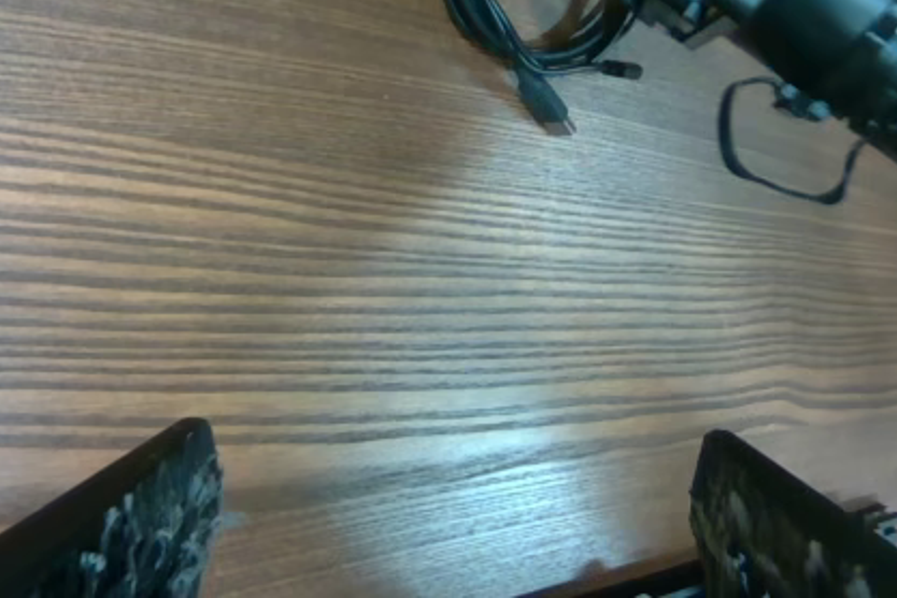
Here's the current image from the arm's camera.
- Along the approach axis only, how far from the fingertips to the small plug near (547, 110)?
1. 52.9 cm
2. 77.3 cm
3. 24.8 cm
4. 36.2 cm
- 3
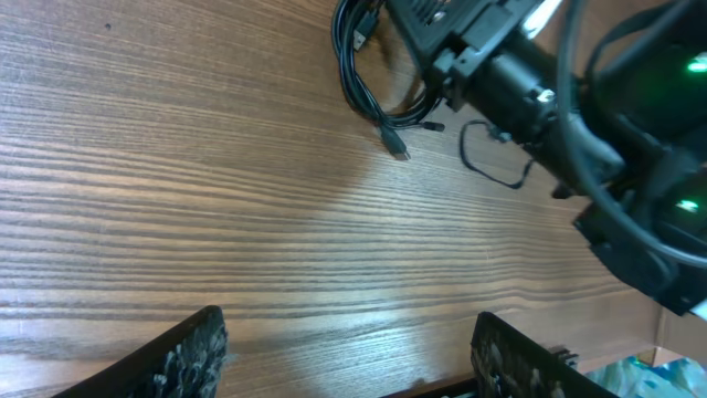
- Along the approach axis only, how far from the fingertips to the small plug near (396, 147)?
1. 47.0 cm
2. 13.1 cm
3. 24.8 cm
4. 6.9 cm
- 3
